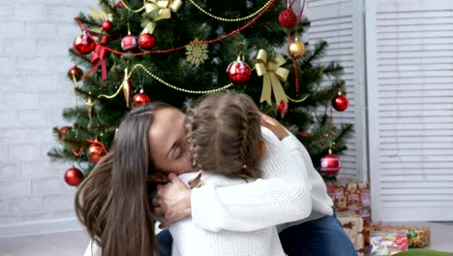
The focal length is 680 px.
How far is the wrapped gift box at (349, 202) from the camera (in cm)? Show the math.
Edges: (365, 182), (365, 225)
Real size ~ 21.5 cm
Size in the image = 225 - 182 = 43 px
Distance = focal length * real size / size in the image = 680 * 21.5 / 43 = 340.0 cm
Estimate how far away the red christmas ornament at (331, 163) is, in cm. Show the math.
Edges: (330, 148), (330, 174)
Real size ~ 9.4 cm
Size in the image = 174 - 148 = 26 px
Distance = focal length * real size / size in the image = 680 * 9.4 / 26 = 245.8 cm
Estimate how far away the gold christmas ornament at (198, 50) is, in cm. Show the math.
Edges: (196, 38), (196, 66)
Real size ~ 9.5 cm
Size in the image = 66 - 38 = 28 px
Distance = focal length * real size / size in the image = 680 * 9.5 / 28 = 230.7 cm
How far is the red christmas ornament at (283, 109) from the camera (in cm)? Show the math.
Edges: (282, 100), (282, 117)
Real size ~ 6.0 cm
Size in the image = 117 - 100 = 17 px
Distance = focal length * real size / size in the image = 680 * 6.0 / 17 = 240.0 cm
